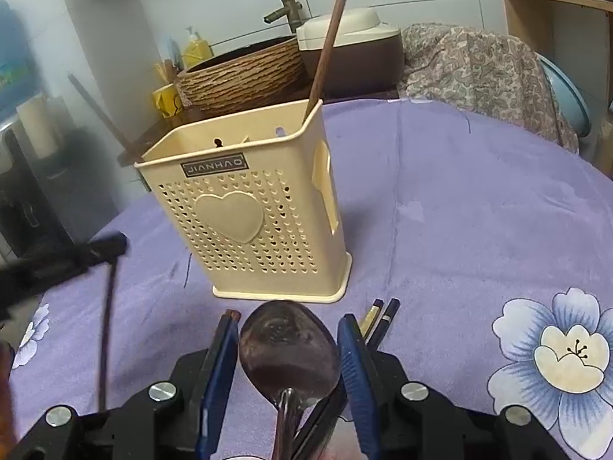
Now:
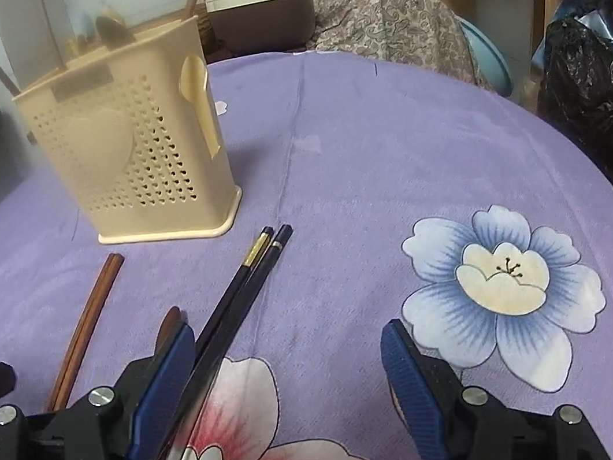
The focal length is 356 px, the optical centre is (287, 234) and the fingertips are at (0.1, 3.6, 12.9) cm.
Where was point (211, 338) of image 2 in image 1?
[329, 401]
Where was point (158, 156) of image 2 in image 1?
[285, 234]
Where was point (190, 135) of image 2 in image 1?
[316, 218]
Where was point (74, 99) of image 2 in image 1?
[205, 177]
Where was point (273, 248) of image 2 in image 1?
[383, 321]
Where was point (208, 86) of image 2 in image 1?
[330, 167]
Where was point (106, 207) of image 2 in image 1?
[226, 267]
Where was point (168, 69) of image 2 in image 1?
[302, 163]
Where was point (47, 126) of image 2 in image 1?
[172, 195]
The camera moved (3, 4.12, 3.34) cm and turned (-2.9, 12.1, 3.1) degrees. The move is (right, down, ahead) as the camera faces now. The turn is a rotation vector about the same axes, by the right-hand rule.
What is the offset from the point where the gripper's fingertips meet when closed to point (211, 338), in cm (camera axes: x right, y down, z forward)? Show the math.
In image 1: (329, 401)
Lens distortion: too large to triangulate
Depth by eye: about 19.4 cm
Right of the camera: about -4.3 cm
Down from the camera: about 5.9 cm
From the fingertips = (right, down, depth) - fingertips = (-4.3, 5.9, 19.4) - (0.1, 3.6, 12.9) = (-4.4, 2.3, 6.5) cm
If I closed now, would that point be between the fingertips? no
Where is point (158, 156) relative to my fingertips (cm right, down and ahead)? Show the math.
In image 1: (285, 234)
Lens distortion: too large to triangulate
Depth by eye: about 22.4 cm
Right of the camera: about -8.7 cm
Down from the camera: about -5.3 cm
From the fingertips = (right, down, depth) - fingertips = (-8.7, -5.3, 22.4) - (0.1, 3.6, 12.9) = (-8.8, -8.9, 9.5) cm
If I closed now, would that point be between the fingertips? no
